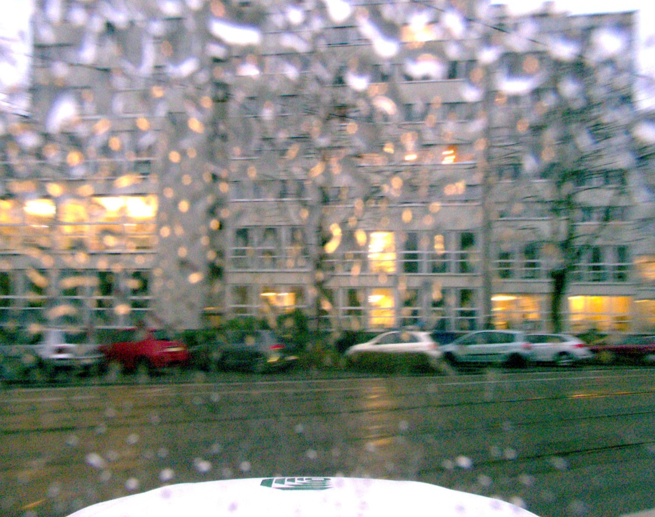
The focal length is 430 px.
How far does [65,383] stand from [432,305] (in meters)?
27.1

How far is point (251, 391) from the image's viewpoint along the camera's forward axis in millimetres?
9101

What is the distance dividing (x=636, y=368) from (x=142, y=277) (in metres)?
24.7

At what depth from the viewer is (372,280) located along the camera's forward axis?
2892cm

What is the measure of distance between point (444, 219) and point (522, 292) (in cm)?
875

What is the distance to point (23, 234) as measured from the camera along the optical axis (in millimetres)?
20870

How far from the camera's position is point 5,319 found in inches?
734

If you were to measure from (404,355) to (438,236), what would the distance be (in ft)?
58.5

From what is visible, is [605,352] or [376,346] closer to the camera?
[376,346]

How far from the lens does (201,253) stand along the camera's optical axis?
26949 mm

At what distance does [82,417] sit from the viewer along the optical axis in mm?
6145

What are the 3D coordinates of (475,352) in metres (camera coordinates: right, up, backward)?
(6.16, -3.95, -18.37)

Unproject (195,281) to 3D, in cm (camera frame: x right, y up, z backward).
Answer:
(-813, -141, -2571)

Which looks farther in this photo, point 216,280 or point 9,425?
point 216,280

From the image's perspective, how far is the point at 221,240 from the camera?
28.6 meters

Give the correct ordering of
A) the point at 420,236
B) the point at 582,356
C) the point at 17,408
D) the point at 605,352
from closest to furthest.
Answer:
the point at 17,408 → the point at 582,356 → the point at 605,352 → the point at 420,236

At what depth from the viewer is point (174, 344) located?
13.1m

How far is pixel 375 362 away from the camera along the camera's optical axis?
15.2m

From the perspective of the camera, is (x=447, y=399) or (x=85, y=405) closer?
(x=85, y=405)

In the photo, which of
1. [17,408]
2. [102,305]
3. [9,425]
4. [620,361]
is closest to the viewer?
[9,425]

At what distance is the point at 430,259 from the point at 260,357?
18047mm

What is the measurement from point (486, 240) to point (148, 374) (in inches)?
921

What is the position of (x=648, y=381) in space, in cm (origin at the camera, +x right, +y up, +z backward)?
(918, -356, -1292)
